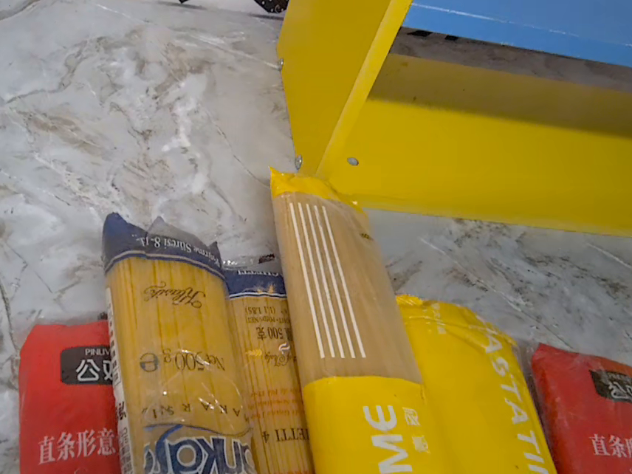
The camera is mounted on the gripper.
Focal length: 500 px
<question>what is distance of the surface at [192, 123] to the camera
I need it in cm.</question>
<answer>41.6cm</answer>
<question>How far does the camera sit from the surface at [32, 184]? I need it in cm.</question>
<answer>32.0cm</answer>
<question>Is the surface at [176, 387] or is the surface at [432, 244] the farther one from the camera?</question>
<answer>the surface at [432, 244]</answer>
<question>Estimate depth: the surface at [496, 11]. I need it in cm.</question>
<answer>33.3cm</answer>
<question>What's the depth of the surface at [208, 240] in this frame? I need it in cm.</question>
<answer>34.5cm</answer>
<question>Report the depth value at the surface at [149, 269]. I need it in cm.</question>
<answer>24.9cm</answer>
